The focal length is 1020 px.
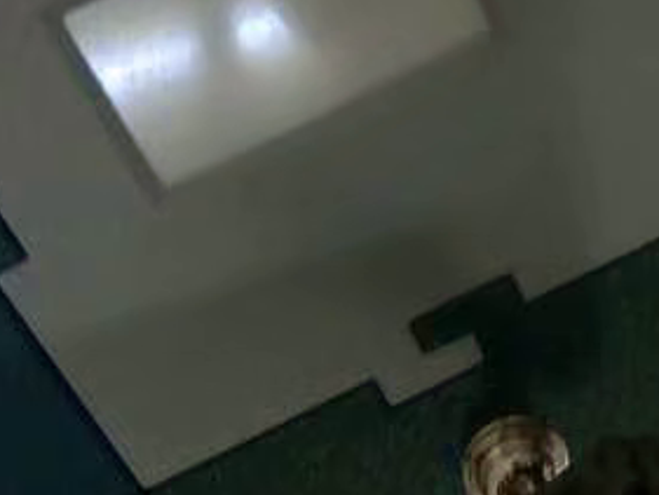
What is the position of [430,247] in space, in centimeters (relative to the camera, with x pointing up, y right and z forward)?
(0.0, 1.5, 14.9)

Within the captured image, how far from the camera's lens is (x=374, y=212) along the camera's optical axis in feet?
0.486

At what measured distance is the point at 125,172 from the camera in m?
0.147

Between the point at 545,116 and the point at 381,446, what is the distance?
56mm

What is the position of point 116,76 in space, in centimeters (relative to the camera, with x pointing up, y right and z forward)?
(2.2, -2.7, 14.3)

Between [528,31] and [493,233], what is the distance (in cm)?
2.9

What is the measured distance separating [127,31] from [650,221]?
0.252ft

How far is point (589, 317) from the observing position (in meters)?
0.152

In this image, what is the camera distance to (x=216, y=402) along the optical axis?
156 millimetres

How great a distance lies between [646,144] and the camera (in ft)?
0.475

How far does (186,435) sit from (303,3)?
0.065 m

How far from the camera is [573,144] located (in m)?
0.145

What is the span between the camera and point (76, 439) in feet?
0.514

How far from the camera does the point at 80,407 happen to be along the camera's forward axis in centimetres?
15.6

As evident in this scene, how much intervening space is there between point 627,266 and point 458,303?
26 millimetres

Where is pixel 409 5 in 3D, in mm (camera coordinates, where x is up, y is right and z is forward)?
(33, 11, 141)

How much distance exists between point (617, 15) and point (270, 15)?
47 millimetres

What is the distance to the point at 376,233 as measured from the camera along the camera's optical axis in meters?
0.149
